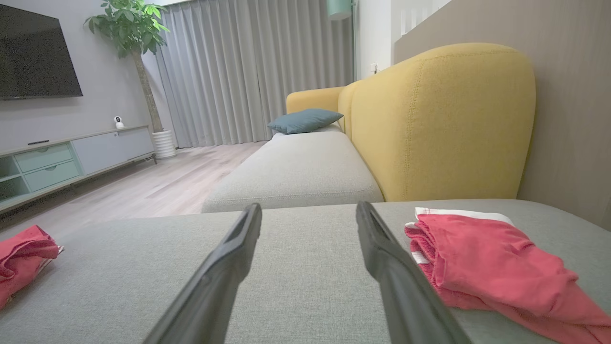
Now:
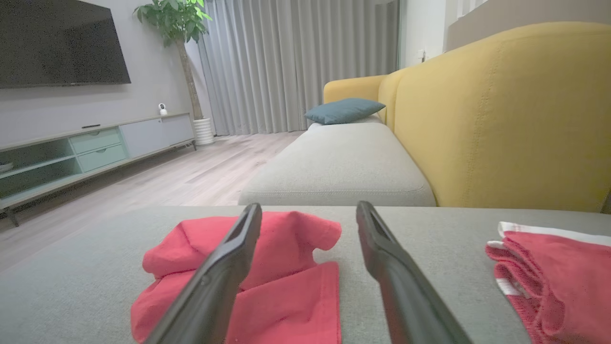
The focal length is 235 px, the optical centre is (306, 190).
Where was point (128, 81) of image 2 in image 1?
[79, 94]
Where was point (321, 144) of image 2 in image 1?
[282, 152]
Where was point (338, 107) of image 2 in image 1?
[300, 117]
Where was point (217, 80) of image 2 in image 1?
[178, 91]
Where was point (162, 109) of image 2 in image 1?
[118, 122]
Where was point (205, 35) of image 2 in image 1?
[164, 47]
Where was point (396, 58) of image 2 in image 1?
[353, 71]
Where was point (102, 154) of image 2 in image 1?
[51, 171]
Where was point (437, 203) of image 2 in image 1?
[384, 200]
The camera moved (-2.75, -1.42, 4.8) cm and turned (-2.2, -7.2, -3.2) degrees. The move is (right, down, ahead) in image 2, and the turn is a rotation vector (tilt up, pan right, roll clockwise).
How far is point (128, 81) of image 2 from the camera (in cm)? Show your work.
In image 1: (79, 94)
Lens distortion: too large to triangulate
Depth ≈ 244.0 cm
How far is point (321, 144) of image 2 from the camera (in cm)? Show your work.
In image 1: (282, 152)
Lens distortion: small
Without the rotation = (282, 152) rotated by (2.2, 7.2, 3.2) degrees = (314, 142)
Shift in x = 314 − 321 = -7 px, too small to triangulate
Depth ≈ 100.1 cm
